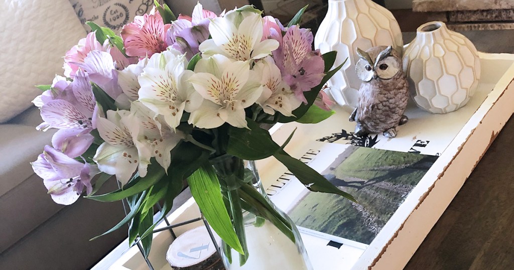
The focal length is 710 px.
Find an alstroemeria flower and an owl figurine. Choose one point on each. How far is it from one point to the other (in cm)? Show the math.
Alstroemeria flower: pixel (238, 37), depth ≈ 60.9 cm
Owl figurine: pixel (380, 92), depth ≈ 100.6 cm
Offset in the image plane ≈ 19.1 cm
Depth offset = 100.6 - 60.9 = 39.7 cm
Distance = √(offset in the image plane² + depth offset²) = √(19.1² + 39.7²) = 44.1 cm
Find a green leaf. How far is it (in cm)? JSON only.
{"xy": [213, 205], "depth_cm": 64.5}
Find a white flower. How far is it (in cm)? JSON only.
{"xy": [168, 86], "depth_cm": 59.1}
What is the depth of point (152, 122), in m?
0.600
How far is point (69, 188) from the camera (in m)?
0.632
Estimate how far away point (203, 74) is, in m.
0.587
